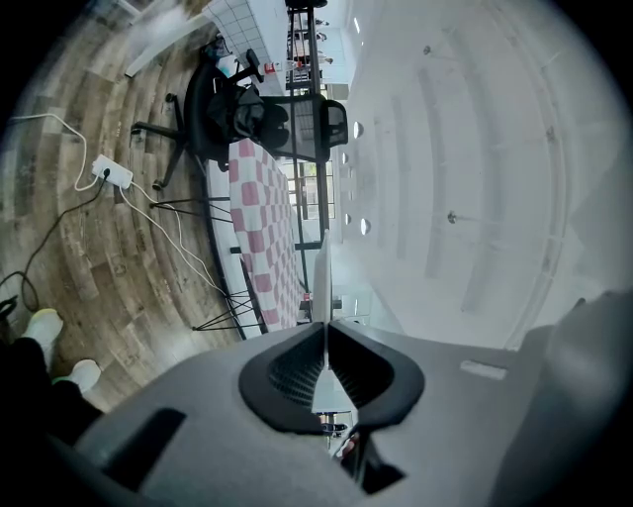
How far into the scene is the spot at (x=346, y=140), counting from the camera? Tell me briefly.
About 938 mm from the camera.
How far into the scene is the spot at (x=227, y=283), counting from the camera? Tell me briefly.
About 1369 mm from the camera.
How far into the scene is the spot at (x=345, y=119), counting from the camera? Tell me briefly.
About 889 mm from the camera.
How far into the scene is the spot at (x=233, y=322), counting from the camera? Tell me briefly.
About 1513 mm from the camera.
How far into the scene is the spot at (x=194, y=169), counting from the camera? Tell me briefly.
About 949 mm from the camera.
